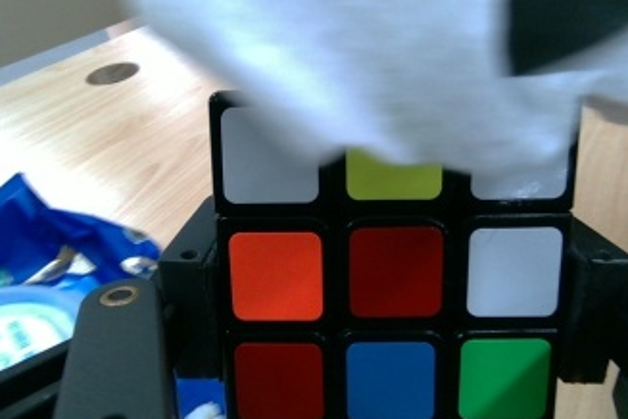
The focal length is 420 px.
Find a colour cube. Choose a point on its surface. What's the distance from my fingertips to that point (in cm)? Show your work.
Where the fingertips would meet: at (367, 233), depth ~ 11.2 cm
Colour cube: at (390, 285), depth ~ 7.3 cm
Forward = object depth - fingertip depth = 7.3 - 11.2 = -3.9 cm
Right of the fingertips ~ 0.0 cm
Down from the fingertips ~ 0.7 cm
Straight-line distance = sqrt(forward**2 + right**2 + down**2) = sqrt((-3.9)**2 + 0.0**2 + 0.7**2) = 4.0 cm
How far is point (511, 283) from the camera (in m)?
0.072
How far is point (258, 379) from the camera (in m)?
0.077
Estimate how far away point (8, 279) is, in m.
0.196
